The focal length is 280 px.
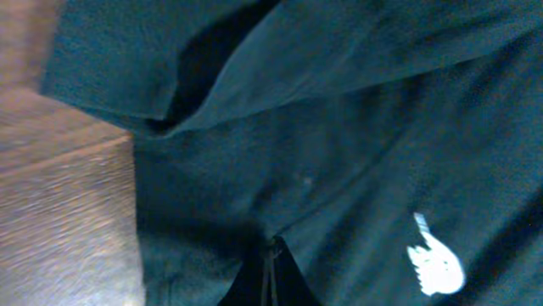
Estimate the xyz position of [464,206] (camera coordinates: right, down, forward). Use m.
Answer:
(0.098, 0.027, 0.139)

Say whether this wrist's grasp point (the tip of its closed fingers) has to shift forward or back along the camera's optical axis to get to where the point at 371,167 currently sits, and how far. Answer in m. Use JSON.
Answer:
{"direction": "forward", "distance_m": 0.024}

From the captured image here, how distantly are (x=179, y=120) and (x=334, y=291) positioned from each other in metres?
0.097

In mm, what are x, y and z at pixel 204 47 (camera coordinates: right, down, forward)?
(-22, -35, 91)

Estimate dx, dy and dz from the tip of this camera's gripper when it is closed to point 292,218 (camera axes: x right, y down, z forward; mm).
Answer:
(9, -8, 15)

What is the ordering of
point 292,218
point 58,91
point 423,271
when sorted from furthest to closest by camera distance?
point 423,271 > point 292,218 > point 58,91

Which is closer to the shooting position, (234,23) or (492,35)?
(234,23)

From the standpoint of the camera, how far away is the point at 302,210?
0.364 ft

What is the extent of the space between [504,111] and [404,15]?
2.99 inches

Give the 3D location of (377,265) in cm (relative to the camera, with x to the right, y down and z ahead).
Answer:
(4.9, 5.2, 12.6)

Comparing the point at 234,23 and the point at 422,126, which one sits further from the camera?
the point at 422,126

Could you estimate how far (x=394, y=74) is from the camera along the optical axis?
118mm

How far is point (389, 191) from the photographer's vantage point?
0.406 feet

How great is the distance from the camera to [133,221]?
0.093m

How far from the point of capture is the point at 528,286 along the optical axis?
0.151m

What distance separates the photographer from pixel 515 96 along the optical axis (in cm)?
13.7

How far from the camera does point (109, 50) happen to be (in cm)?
8.3

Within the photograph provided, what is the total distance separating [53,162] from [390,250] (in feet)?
0.449

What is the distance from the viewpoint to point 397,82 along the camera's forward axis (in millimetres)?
119

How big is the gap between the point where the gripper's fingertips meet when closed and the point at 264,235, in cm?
1.1

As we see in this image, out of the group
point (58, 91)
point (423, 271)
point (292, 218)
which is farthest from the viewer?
point (423, 271)

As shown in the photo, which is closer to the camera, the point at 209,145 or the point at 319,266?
the point at 209,145

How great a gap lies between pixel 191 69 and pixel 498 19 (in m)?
0.140

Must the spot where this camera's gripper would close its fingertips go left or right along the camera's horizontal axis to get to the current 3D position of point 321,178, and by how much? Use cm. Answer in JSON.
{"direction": "right", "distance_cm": 2.1}

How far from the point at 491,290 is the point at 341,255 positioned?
9.7cm

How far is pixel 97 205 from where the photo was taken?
0.089 m

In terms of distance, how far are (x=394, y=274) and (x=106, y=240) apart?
0.124 metres
